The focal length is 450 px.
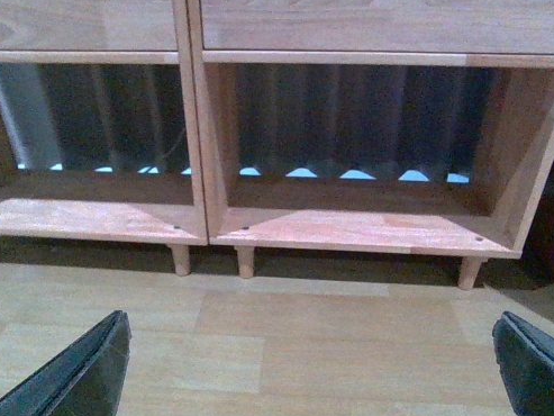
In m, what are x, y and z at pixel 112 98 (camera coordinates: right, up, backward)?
(-0.381, 0.254, -1.042)

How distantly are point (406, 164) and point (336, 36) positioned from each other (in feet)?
1.684

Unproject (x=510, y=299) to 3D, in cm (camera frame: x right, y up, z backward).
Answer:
(48.0, -18.8, -91.0)

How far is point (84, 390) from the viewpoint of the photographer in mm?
78

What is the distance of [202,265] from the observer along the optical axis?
1010mm

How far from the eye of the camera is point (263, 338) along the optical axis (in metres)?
0.825

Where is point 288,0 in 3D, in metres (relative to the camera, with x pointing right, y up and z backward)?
(0.016, 0.297, -0.653)

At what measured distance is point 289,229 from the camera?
0.932 meters

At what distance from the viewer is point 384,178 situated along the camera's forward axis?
1126mm

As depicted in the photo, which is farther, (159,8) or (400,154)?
(400,154)

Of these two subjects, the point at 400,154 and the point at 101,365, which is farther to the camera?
the point at 400,154

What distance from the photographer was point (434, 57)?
66.5 cm

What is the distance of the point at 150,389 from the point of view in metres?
0.725

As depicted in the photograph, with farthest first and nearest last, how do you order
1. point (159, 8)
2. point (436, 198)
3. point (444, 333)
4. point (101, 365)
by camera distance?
point (436, 198) → point (444, 333) → point (159, 8) → point (101, 365)

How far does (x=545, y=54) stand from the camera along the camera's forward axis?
66.3cm

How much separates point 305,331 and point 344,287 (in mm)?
154

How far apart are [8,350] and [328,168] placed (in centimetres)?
78.7

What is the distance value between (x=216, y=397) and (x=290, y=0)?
620mm

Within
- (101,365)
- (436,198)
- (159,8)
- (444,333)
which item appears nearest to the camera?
(101,365)

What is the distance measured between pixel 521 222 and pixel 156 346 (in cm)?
70.8

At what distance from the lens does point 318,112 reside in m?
1.059

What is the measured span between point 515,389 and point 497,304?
0.913 m

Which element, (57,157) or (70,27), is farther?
(57,157)
